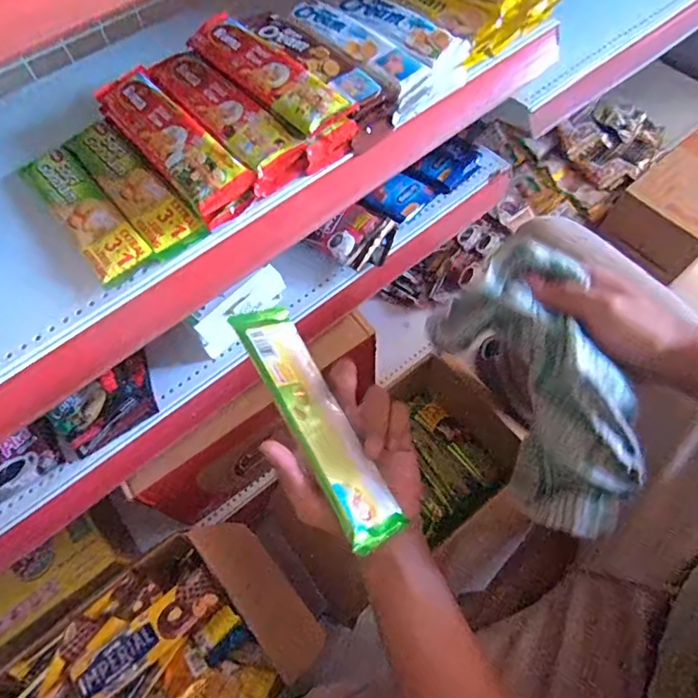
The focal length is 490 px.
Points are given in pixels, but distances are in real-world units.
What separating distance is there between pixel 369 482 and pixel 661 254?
3.229ft

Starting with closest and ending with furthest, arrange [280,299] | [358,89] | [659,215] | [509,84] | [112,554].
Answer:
[358,89] < [509,84] < [280,299] < [112,554] < [659,215]

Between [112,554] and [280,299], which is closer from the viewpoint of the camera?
[280,299]

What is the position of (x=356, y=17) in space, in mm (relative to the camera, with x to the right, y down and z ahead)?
(8, -356, 525)

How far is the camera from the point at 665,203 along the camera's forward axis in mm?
973

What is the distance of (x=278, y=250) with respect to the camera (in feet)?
1.66

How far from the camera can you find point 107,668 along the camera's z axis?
57.1 cm

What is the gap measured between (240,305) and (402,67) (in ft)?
1.00

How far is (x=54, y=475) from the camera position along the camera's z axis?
56.6 cm

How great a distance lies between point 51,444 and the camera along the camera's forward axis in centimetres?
57.5

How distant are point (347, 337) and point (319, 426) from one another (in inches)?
14.48

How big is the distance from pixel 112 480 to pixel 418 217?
55.3 cm

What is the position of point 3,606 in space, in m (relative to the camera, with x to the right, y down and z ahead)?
(-0.478, 0.357, 0.675)

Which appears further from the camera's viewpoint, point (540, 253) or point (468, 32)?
point (468, 32)

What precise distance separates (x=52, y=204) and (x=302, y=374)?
11.94 inches

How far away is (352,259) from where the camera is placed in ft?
2.14

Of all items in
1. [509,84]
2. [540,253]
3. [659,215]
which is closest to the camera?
[540,253]

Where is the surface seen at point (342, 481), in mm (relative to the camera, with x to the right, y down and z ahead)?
(-5, 90, 332)

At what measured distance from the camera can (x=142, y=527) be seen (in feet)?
2.68

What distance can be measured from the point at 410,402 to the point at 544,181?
578mm

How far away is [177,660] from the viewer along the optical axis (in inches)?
23.29

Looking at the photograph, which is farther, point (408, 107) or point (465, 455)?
point (465, 455)

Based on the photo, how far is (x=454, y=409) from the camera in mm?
943
